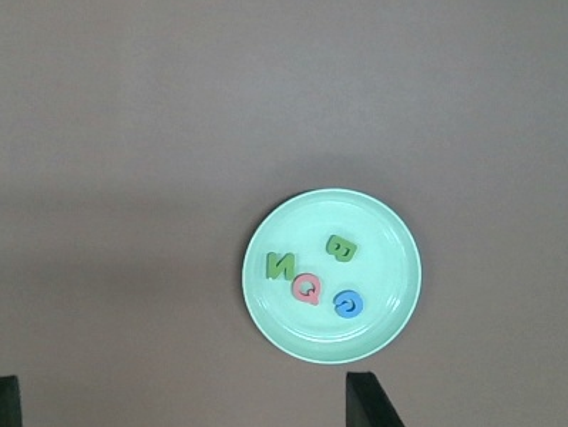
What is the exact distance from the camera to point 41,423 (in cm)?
63.5

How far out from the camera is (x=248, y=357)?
0.650m

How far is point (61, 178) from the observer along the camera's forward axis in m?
0.598

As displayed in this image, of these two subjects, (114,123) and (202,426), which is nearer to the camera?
(114,123)

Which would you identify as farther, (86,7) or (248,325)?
(248,325)

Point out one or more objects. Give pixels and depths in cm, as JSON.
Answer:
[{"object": "mint plate", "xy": [386, 330], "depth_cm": 64.6}]

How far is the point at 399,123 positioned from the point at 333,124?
2.89 inches

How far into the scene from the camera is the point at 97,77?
58.7cm

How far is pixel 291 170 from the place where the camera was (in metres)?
0.626

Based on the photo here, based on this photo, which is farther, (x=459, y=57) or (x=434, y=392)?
(x=434, y=392)

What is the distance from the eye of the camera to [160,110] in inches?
23.61

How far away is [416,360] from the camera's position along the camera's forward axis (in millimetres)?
671

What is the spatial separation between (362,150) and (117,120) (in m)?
0.277

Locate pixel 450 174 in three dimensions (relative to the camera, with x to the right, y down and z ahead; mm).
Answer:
(186, -45, 645)

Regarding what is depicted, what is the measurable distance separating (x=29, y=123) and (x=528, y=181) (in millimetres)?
568

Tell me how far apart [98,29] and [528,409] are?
66.3cm

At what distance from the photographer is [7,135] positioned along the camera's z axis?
1.917 ft

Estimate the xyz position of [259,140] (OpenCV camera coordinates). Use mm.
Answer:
(-28, -83, 617)
